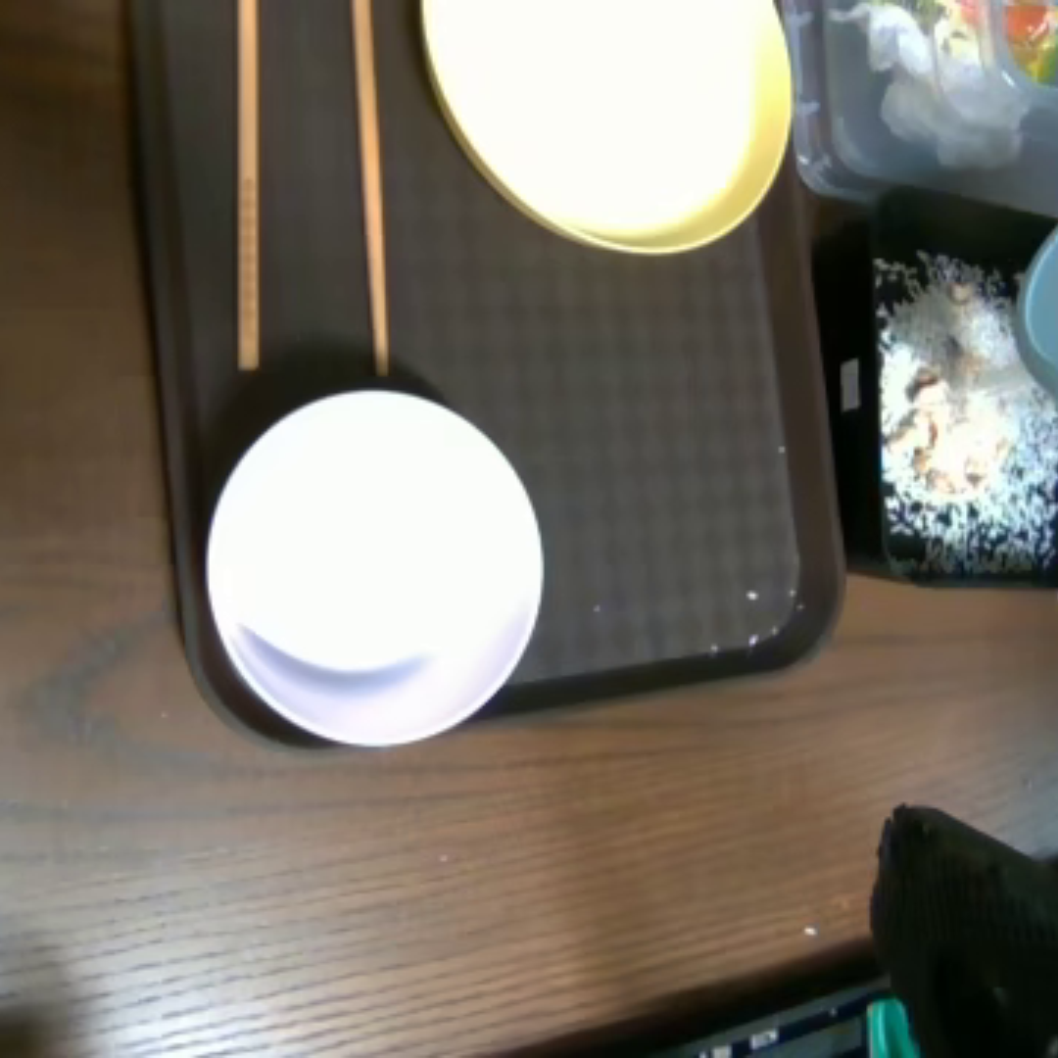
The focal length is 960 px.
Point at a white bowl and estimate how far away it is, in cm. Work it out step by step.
Pixel: (374, 539)
Opposite edges: (252, 446), (495, 689)
Span in the image = √((495 − 252)² + (689 − 446)²) = 344 px
Real span ≈ 12.0 cm
Depth = focal length × real span ÷ span in the image = 960 × 12.0 ÷ 344 = 33.5 cm
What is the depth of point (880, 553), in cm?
43.5
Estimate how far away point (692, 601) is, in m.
0.423
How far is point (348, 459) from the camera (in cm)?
34.7
